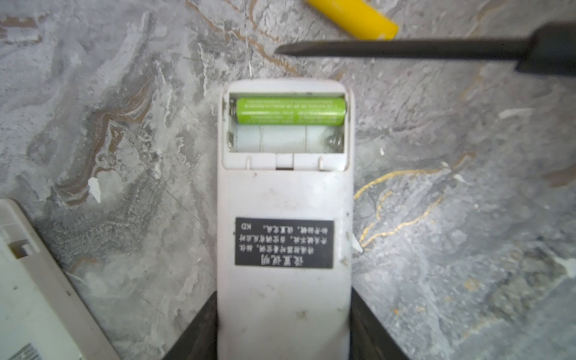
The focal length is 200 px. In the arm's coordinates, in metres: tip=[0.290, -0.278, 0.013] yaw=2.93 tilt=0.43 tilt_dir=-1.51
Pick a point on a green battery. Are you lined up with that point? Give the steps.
Green battery: pixel (253, 110)
Where the gripper would land: (280, 302)
Error right in the image ≈ -0.009 m
Error up in the image ≈ 0.079 m
Image right, in the arm's axes = (cos(yaw), sin(yaw)) = (cos(2.93), sin(2.93)) = (-0.978, 0.210)
Image up, in the arm's axes = (-sin(yaw), cos(yaw)) = (-0.210, -0.978)
Move = error right · image right + error up · image up = -0.009 · (-0.978, 0.210) + 0.079 · (-0.210, -0.978) = (-0.008, -0.079) m
Goal = tip + move = (0.290, -0.278) + (-0.008, -0.079) = (0.282, -0.357) m
Distance to move = √((-0.008)² + (-0.079)²) = 0.079 m
Lined up (within 0.02 m)? 0.079 ≥ 0.02, so no
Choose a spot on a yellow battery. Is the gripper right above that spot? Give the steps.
Yellow battery: pixel (352, 14)
Where the gripper would land: (280, 302)
Error right in the image ≈ 0.030 m
Error up in the image ≈ 0.116 m
Image right, in the arm's axes = (cos(yaw), sin(yaw)) = (cos(2.93), sin(2.93)) = (-0.978, 0.210)
Image up, in the arm's axes = (-sin(yaw), cos(yaw)) = (-0.210, -0.978)
Move = error right · image right + error up · image up = 0.030 · (-0.978, 0.210) + 0.116 · (-0.210, -0.978) = (-0.054, -0.107) m
Goal = tip + move = (0.290, -0.278) + (-0.054, -0.107) = (0.236, -0.385) m
Distance to move = √((-0.054)² + (-0.107)²) = 0.120 m
Lined up (within 0.02 m)? 0.120 ≥ 0.02, so no
